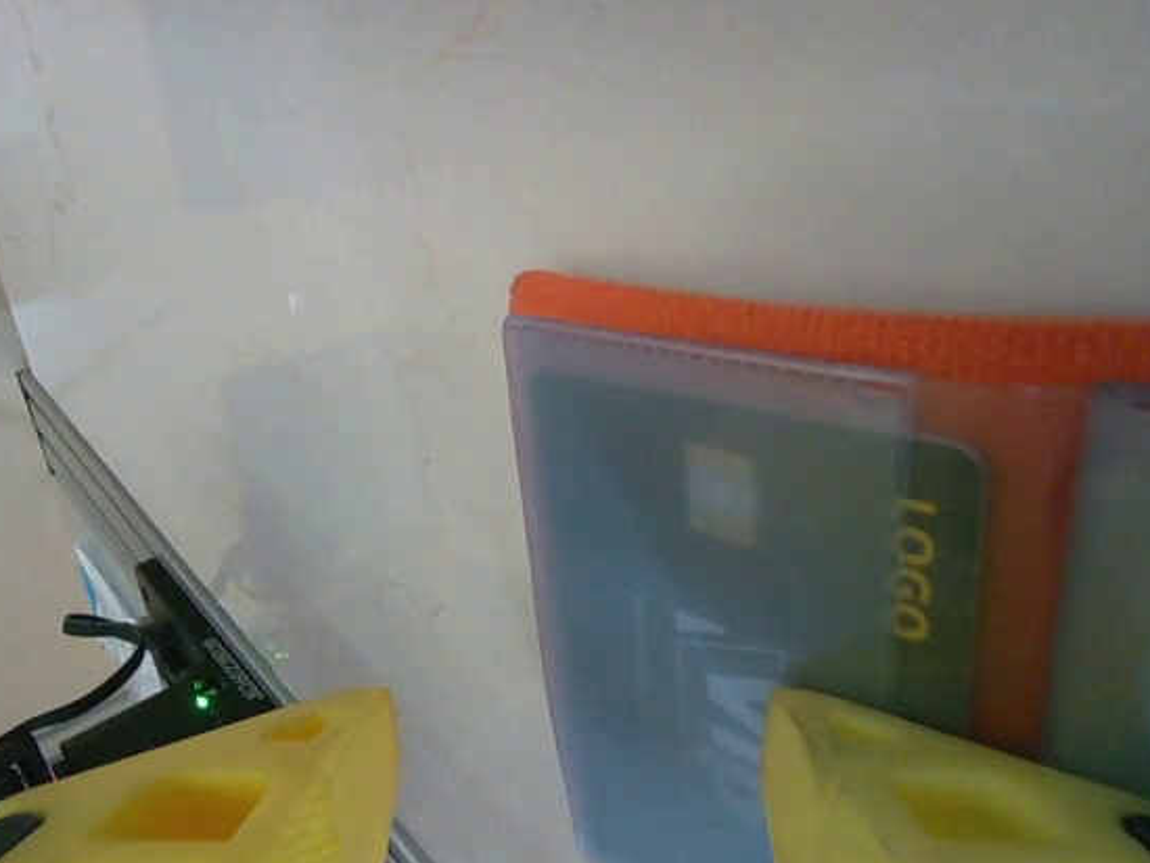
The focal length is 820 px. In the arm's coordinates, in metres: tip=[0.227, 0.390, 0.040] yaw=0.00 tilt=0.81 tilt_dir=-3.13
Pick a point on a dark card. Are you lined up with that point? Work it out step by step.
Dark card: pixel (783, 561)
Spot straight below the gripper: (683, 651)
Error right in the image ~ 0.011 m
Error up in the image ~ 0.020 m
Image right, in the arm's axes = (cos(yaw), sin(yaw)) = (cos(0.00), sin(0.00)) = (1.000, 0.000)
Image up, in the arm's axes = (-sin(yaw), cos(yaw)) = (0.000, 1.000)
Move = error right * image right + error up * image up = 0.011 * (1.000, 0.000) + 0.020 * (0.000, 1.000) = (0.011, 0.020) m
New position = tip + move = (0.227, 0.390) + (0.011, 0.020) = (0.238, 0.410) m
Distance to move = sqrt(0.011**2 + 0.020**2) = 0.023 m
Lined up (within 0.02 m)? 0.023 >= 0.02, so no
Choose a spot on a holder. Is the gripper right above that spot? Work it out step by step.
Holder: pixel (845, 331)
Spot straight below the gripper: (683, 651)
Error right in the image ~ 0.013 m
Error up in the image ~ 0.046 m
Image right, in the arm's axes = (cos(yaw), sin(yaw)) = (cos(0.00), sin(0.00)) = (1.000, 0.000)
Image up, in the arm's axes = (-sin(yaw), cos(yaw)) = (0.000, 1.000)
Move = error right * image right + error up * image up = 0.013 * (1.000, 0.000) + 0.046 * (0.000, 1.000) = (0.013, 0.046) m
New position = tip + move = (0.227, 0.390) + (0.013, 0.046) = (0.240, 0.436) m
Distance to move = sqrt(0.013**2 + 0.046**2) = 0.048 m
Lined up (within 0.02 m)? 0.048 >= 0.02, so no
